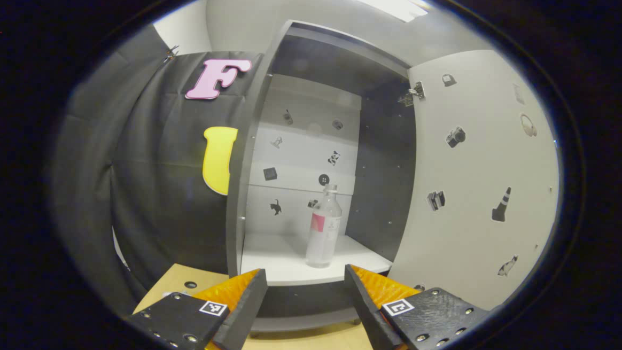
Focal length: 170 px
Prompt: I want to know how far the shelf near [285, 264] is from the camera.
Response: 0.332 meters

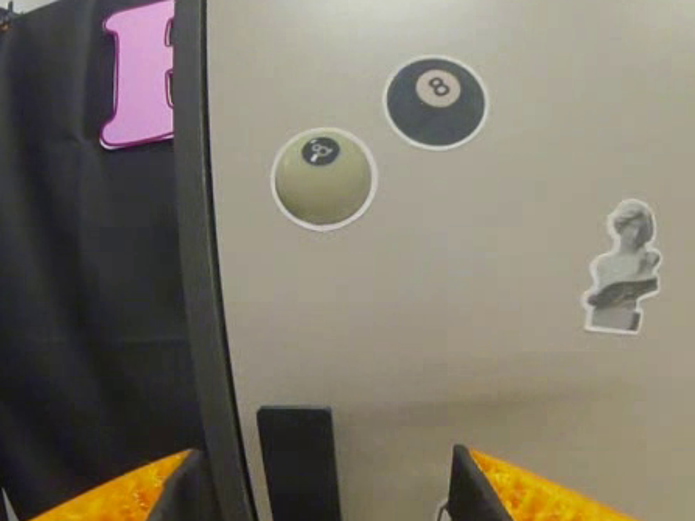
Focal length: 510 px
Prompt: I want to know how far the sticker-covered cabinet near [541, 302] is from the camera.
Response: 0.208 meters

